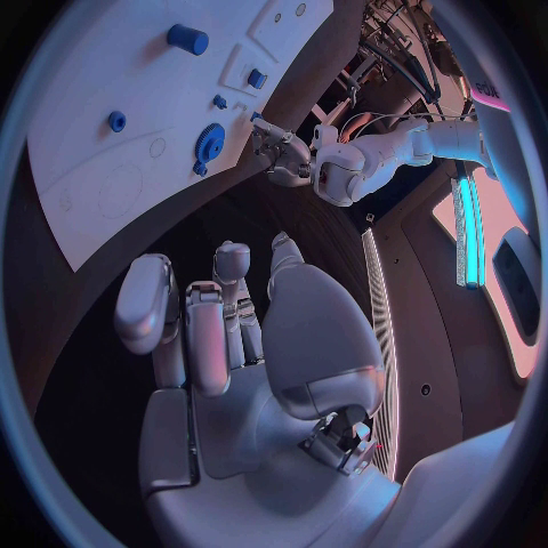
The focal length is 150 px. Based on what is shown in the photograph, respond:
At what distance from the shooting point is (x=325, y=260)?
125.1 centimetres

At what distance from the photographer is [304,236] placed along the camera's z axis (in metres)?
1.180

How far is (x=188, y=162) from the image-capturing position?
0.208 m

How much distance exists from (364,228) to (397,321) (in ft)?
5.914

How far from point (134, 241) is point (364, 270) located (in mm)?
2313

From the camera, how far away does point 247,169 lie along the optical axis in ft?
1.575

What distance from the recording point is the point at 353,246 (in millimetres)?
1979

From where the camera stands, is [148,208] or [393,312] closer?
[148,208]

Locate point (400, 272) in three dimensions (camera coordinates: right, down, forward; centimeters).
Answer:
(159.9, -1.6, 148.3)

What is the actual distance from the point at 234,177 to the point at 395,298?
1.837 meters

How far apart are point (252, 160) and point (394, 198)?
2.914 m

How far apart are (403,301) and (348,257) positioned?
752 mm

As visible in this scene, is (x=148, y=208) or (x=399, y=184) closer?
(x=148, y=208)

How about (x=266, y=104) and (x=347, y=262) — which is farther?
(x=347, y=262)

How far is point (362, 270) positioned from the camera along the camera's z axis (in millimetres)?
1833

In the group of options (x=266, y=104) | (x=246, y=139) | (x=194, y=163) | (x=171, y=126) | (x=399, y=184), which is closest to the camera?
(x=171, y=126)

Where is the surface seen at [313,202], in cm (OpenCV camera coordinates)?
(50.1, -65.2, 164.2)

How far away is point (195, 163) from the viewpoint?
223mm

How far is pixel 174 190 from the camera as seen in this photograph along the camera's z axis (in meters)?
0.221

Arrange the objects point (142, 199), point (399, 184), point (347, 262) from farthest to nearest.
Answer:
point (399, 184)
point (347, 262)
point (142, 199)

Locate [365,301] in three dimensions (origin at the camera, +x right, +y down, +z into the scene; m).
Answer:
(1.072, 0.250, 1.505)

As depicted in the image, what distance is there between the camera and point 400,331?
44.93 inches

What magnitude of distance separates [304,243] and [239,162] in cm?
83.2
